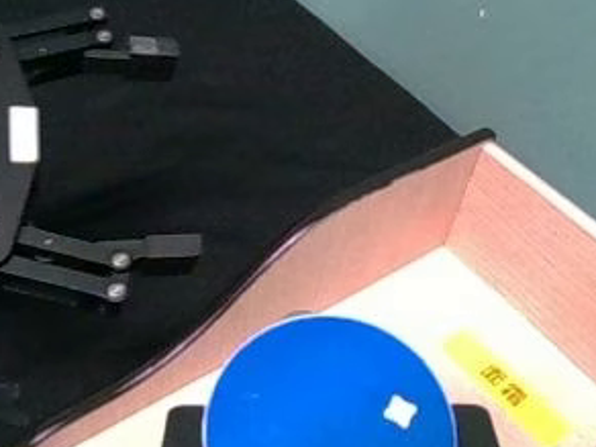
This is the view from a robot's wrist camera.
Where in the image can you see the lid? (325, 431)
Estimate depth: the spot at (525, 154). Give it in m. Round it. 0.49 m
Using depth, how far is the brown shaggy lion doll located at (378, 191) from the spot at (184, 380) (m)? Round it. I can't answer that: there isn't a brown shaggy lion doll in the photo.
